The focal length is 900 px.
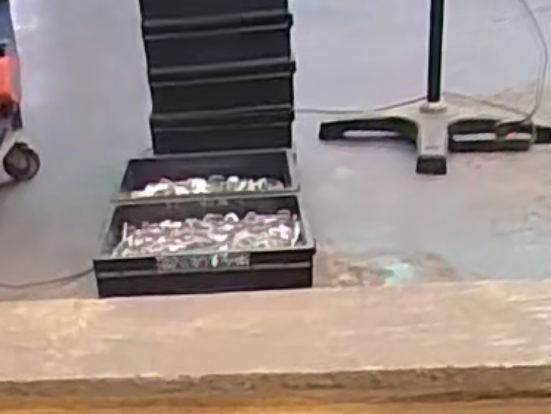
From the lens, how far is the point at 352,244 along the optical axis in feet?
6.896

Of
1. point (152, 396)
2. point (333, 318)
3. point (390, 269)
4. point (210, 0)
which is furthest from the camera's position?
point (210, 0)

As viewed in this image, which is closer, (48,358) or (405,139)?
(48,358)

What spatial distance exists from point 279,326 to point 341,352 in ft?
0.364

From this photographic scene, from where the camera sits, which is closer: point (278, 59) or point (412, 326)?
point (412, 326)

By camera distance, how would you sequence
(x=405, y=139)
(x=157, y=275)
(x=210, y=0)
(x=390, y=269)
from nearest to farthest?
(x=157, y=275)
(x=390, y=269)
(x=210, y=0)
(x=405, y=139)

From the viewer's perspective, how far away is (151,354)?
1138mm

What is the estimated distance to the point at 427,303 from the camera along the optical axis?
121.6 cm

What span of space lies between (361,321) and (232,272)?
22.8cm

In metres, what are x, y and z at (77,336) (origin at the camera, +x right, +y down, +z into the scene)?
(-0.262, 0.171, 1.166)

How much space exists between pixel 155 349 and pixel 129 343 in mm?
38

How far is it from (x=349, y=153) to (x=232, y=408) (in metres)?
1.448

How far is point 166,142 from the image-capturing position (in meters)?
2.108

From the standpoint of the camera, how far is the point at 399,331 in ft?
3.814

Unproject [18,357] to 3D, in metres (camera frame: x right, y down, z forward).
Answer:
(-0.331, 0.193, 1.129)

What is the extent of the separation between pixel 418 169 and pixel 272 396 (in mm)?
1318

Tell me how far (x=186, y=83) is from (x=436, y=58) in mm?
765

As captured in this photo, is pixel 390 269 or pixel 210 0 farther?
pixel 210 0

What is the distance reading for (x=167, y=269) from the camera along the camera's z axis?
133.3cm

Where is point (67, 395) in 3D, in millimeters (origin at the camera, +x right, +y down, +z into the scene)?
(-255, 230, 1075)

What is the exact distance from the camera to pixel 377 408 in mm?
1091

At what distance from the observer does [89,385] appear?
3.547 ft

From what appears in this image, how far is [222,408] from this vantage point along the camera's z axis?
1079 mm
